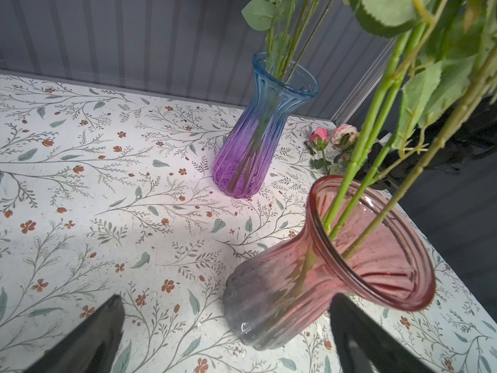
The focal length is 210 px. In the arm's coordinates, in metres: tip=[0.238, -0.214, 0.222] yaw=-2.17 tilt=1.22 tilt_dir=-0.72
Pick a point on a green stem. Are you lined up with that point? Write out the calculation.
Green stem: at (469, 100)
Spot straight below the gripper: (169, 357)
Offset right in the picture ≈ 0.127 m
Offset up in the picture ≈ 0.093 m
Picture right, in the arm's axes = (cos(yaw), sin(yaw)) = (cos(-2.17), sin(-2.17)) = (-0.564, -0.826)
Picture up, in the arm's axes = (-sin(yaw), cos(yaw)) = (0.826, -0.564)
Move = offset right × picture right + offset up × picture up = 0.127 × (-0.564, -0.826) + 0.093 × (0.826, -0.564) = (0.005, -0.157) m
New position = tip + move = (0.238, -0.214) + (0.005, -0.157) = (0.243, -0.371) m
Length of the move = √(0.005² + (-0.157)²) = 0.157 m
Lined up (within 0.02 m)? 0.157 ≥ 0.02, so no
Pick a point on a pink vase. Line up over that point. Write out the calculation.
Pink vase: at (275, 301)
Spot straight below the gripper: (169, 357)
Offset right in the picture ≈ 0.083 m
Offset up in the picture ≈ 0.033 m
Picture right, in the arm's axes = (cos(yaw), sin(yaw)) = (cos(-2.17), sin(-2.17)) = (-0.564, -0.826)
Picture up, in the arm's axes = (-sin(yaw), cos(yaw)) = (0.826, -0.564)
Move = offset right × picture right + offset up × picture up = 0.083 × (-0.564, -0.826) + 0.033 × (0.826, -0.564) = (-0.020, -0.087) m
New position = tip + move = (0.238, -0.214) + (-0.020, -0.087) = (0.218, -0.301) m
Length of the move = √((-0.020)² + (-0.087)²) = 0.089 m
Already lined up (within 0.02 m)? 0.089 ≥ 0.02, so no
